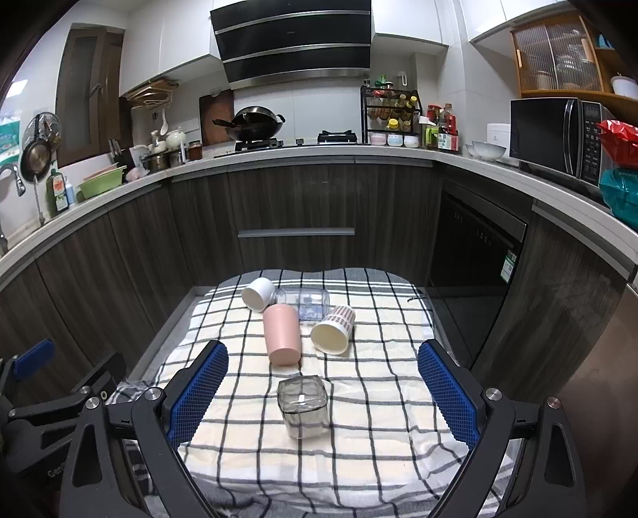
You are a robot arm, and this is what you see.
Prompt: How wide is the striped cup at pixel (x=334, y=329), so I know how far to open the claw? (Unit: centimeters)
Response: 6.9 centimeters

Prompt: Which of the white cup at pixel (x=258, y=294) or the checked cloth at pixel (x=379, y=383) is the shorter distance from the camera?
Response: The checked cloth is the nearer one.

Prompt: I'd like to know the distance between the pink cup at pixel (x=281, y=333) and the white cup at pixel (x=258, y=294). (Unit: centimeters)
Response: The distance is about 14.9 centimeters.

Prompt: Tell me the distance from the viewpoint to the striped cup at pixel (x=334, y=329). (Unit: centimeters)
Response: It's 43.9 centimeters away.

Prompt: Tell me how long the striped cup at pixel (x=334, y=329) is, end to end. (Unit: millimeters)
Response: Roughly 101 millimeters at its longest.

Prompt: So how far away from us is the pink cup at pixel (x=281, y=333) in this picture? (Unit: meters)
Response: The pink cup at pixel (x=281, y=333) sits about 0.439 meters away.

